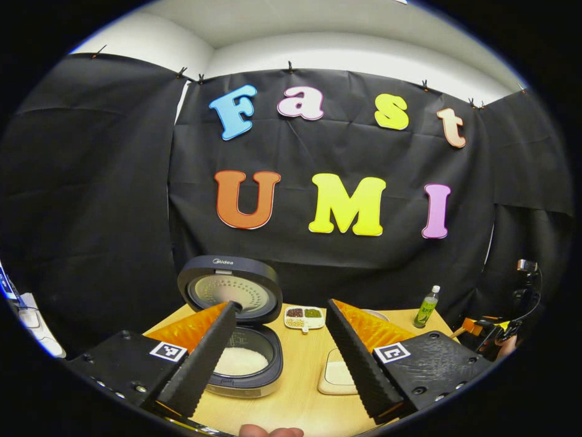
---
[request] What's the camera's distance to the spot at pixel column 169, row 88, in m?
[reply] 0.700
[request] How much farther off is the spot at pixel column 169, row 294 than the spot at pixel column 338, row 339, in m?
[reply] 0.769
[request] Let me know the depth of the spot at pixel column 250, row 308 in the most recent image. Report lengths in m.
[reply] 0.392
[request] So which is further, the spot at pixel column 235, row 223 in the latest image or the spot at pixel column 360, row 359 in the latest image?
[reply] spot at pixel column 235, row 223 in the latest image
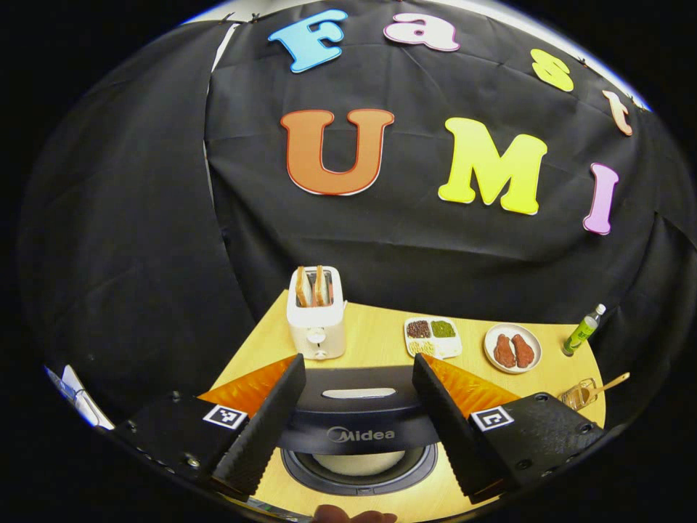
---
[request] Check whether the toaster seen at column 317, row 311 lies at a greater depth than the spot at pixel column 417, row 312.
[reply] Nope.
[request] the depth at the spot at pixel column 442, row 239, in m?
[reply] 0.632
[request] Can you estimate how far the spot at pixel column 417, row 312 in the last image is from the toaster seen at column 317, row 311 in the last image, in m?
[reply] 0.465
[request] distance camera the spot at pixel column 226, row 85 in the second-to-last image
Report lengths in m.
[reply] 0.823
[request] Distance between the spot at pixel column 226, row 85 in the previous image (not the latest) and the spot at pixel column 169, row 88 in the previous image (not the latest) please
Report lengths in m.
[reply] 0.337
